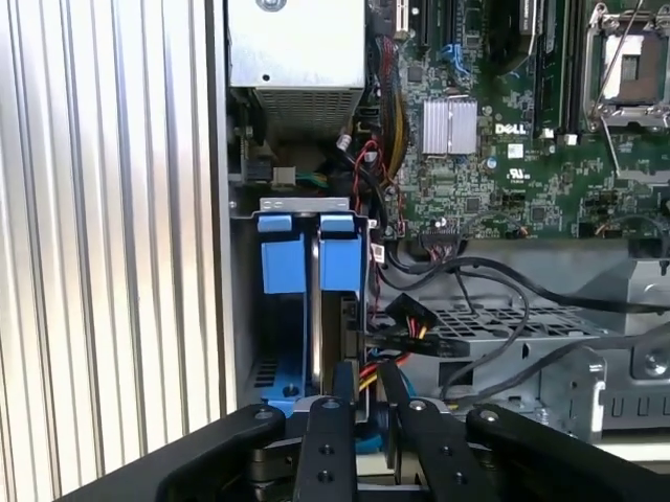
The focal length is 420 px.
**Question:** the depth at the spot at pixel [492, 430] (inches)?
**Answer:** Approximately 3.9 in.

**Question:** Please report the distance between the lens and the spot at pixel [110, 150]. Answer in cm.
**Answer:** Its depth is about 34.4 cm.

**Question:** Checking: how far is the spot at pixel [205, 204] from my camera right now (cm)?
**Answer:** Roughly 35.5 cm.

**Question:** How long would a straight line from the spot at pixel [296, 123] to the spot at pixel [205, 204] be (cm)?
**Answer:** Roughly 12.9 cm.

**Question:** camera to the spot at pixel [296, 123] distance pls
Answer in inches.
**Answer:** I'd say 10.6 in.

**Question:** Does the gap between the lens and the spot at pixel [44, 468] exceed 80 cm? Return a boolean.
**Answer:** False

